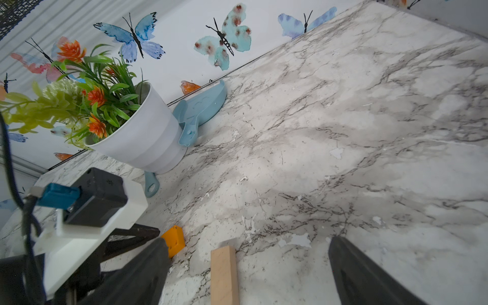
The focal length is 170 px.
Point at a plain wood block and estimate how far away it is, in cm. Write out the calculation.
Pixel: (224, 275)
Endpoints: (210, 276), (237, 275)
Size in the image = sqrt((237 - 210)^2 + (276 - 275)^2) = 27 px
Physical size: about 2.8 cm
Distance = focal length * physical size / size in the image = 170 * 2.8 / 27 = 17.6 cm
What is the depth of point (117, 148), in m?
0.244
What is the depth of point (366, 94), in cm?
24.1
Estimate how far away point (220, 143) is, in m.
0.309
